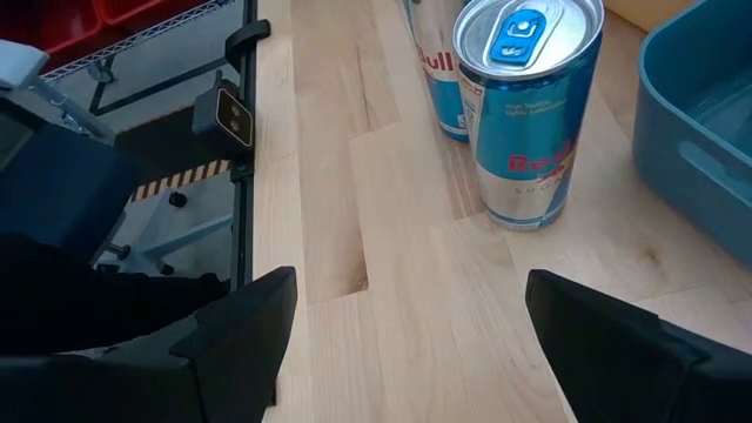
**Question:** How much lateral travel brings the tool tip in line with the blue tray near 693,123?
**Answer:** Right: 12.1 centimeters

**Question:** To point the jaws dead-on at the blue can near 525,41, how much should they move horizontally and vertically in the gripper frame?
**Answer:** Right: 4.4 centimeters, up: 6.6 centimeters

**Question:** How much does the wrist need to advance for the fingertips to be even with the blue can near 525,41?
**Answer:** Approximately 5.5 centimeters

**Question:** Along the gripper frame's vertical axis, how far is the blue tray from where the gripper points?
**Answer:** Up: 3.6 centimeters

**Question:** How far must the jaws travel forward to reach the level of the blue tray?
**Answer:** Approximately 6.4 centimeters

